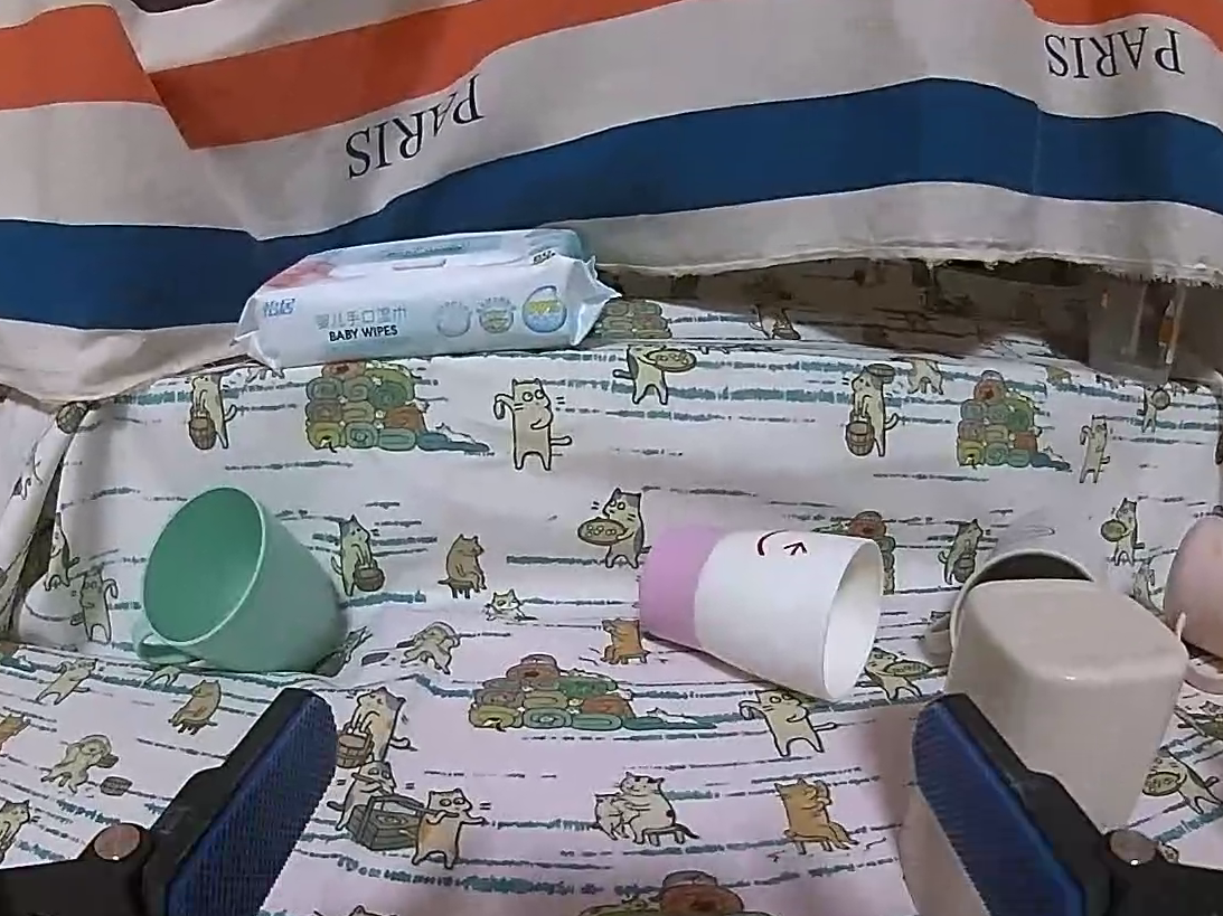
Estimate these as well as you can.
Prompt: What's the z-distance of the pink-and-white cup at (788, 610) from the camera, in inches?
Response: It's roughly 11.3 inches from the lens.

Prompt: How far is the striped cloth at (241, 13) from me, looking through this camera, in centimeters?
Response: Looks like 30.2 centimeters.

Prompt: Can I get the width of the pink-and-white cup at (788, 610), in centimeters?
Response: 6.5 centimeters

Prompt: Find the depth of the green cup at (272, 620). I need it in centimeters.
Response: Maybe 30.8 centimeters.

